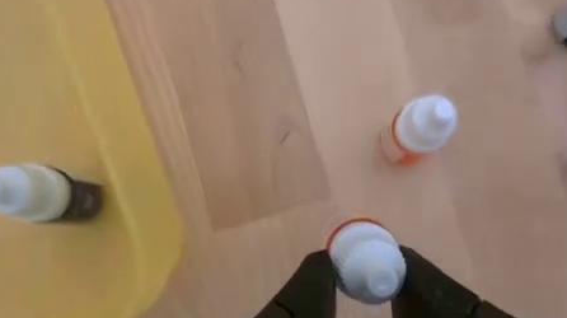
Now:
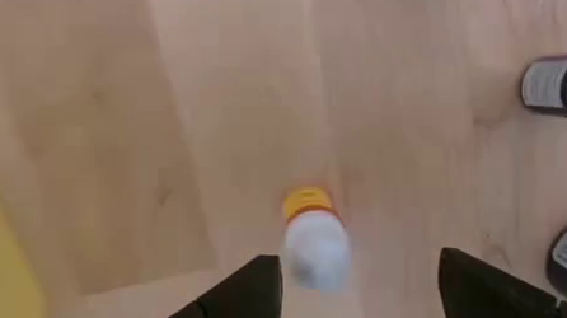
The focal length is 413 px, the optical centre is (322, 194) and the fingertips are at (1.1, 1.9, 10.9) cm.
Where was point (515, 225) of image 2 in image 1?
out of view
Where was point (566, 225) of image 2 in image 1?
out of view
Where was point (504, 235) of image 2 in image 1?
out of view
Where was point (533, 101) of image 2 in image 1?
[566, 31]
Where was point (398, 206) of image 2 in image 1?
[477, 133]
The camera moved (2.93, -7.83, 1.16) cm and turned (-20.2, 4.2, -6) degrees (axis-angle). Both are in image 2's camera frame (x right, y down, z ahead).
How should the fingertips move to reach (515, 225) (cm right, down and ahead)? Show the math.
Same point in image 1: out of view, so can't triangulate
Depth ≈ 14.6 cm
Right of the camera = (x − centre x) × depth ÷ focal length = (515 − 322) × 14.6 ÷ 413 = 6.8 cm
Down from the camera = (y − centre y) × depth ÷ focal length = (225 − 194) × 14.6 ÷ 413 = 1.1 cm
From the fingertips = (right, down, depth) − fingertips = (6.8, 1.1, 14.6) − (1.1, 1.9, 10.9) = (5.7, -0.8, 3.7) cm
If I closed now, would that point be between the fingertips? no
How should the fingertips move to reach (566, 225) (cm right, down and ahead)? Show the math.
Same point in image 1: out of view, so can't triangulate
Depth ≈ 14.9 cm
Right of the camera = (x − centre x) × depth ÷ focal length = (566 − 322) × 14.9 ÷ 413 = 8.8 cm
Down from the camera = (y − centre y) × depth ÷ focal length = (225 − 194) × 14.9 ÷ 413 = 1.1 cm
From the fingertips = (right, down, depth) − fingertips = (8.8, 1.1, 14.9) − (1.1, 1.9, 10.9) = (7.7, -0.8, 4.0) cm
If I closed now, would that point be between the fingertips? no
